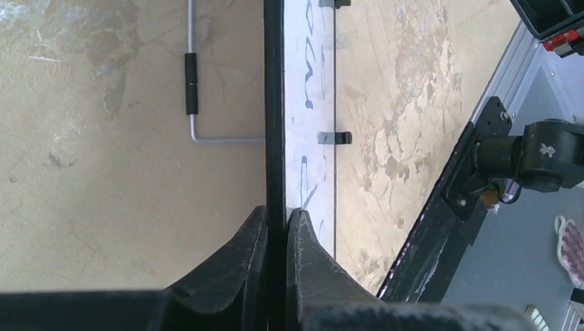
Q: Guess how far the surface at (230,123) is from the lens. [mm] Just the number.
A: 363
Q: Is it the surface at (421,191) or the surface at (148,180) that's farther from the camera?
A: surface at (421,191)
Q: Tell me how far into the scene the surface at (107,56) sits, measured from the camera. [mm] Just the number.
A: 302
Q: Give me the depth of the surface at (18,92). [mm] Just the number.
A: 273
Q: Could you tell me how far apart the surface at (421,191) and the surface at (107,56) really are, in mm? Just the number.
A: 407
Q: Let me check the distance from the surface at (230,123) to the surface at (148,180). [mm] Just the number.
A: 89
